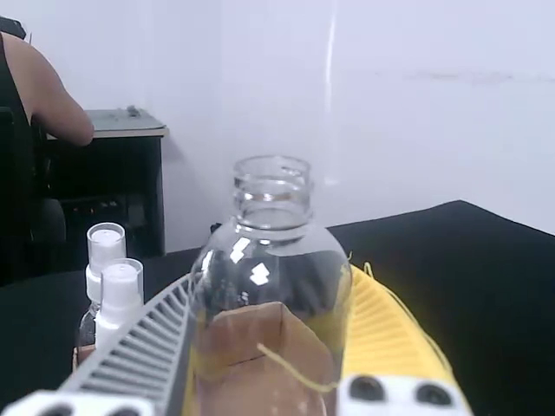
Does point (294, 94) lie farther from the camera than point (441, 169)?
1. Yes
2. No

1

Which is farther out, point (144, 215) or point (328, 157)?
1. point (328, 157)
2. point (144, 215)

2

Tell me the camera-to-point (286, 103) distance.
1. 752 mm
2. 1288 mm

2

